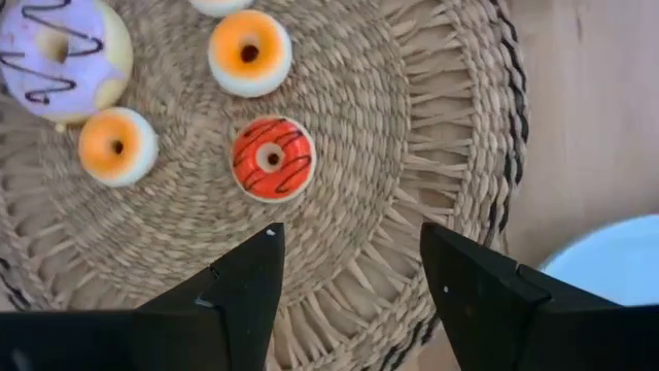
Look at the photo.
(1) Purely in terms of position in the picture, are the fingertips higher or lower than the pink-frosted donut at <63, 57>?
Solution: lower
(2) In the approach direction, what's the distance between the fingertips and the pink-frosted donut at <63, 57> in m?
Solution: 0.119
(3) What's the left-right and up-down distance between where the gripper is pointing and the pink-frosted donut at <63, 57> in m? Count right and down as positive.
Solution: -0.171, -0.056
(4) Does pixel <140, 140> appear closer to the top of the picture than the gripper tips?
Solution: yes
